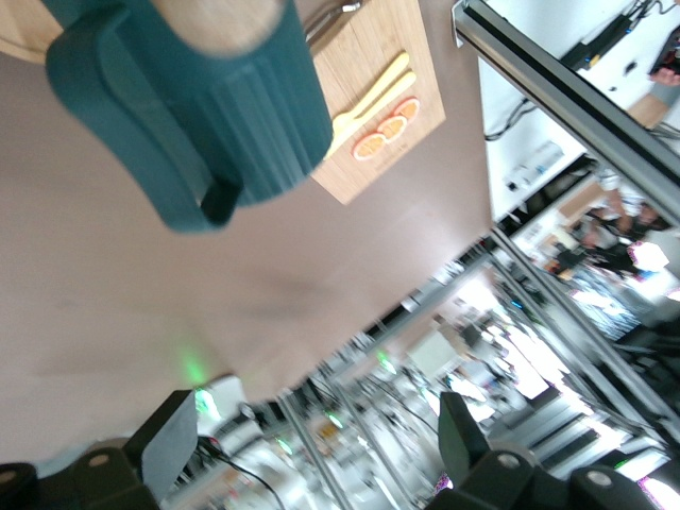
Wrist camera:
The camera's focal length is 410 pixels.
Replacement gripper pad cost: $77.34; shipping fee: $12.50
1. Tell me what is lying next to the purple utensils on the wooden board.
The utensils are yellow; citrus slices lie beside them.
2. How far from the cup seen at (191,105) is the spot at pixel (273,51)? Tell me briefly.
Estimated: 4.1 centimetres.
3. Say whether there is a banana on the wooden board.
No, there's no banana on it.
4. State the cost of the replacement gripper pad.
$77.34
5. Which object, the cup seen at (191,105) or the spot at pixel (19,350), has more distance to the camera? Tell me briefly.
The spot at pixel (19,350).
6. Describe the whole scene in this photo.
A tilted view shows a table with a dark teal pitcher-like container and a wooden board holding yellow utensils and three orange citrus slices. Two dark gripper fingers reach in from the bottom edge. Beyond the table are metal frame bars and a cluttered, brightly lit workspace with a person in the background.
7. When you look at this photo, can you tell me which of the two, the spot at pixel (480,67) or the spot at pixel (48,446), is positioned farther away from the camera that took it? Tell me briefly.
Looks like the spot at pixel (48,446).
